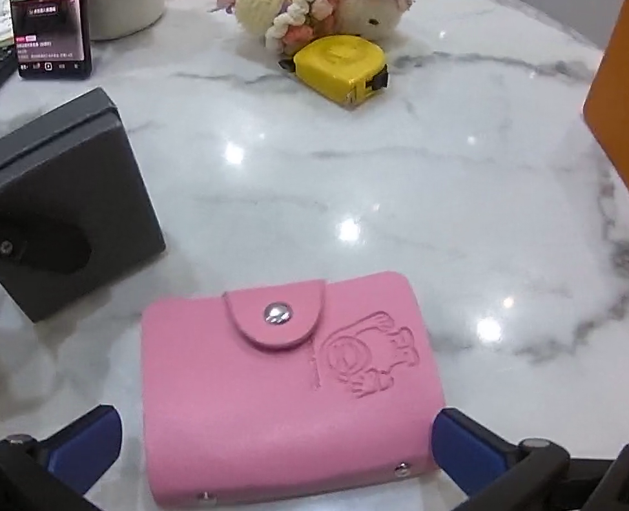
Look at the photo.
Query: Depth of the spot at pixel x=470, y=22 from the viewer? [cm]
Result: 36.6 centimeters.
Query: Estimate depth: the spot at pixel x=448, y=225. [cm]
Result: I'd say 22.7 centimeters.
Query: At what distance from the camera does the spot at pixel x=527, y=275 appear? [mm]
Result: Somewhere near 212 millimeters.
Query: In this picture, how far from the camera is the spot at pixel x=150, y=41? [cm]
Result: Approximately 33.8 centimeters.
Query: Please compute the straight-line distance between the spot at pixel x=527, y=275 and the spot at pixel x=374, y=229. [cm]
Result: ~7.6 centimeters
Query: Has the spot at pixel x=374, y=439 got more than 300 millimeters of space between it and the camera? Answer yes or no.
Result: No.
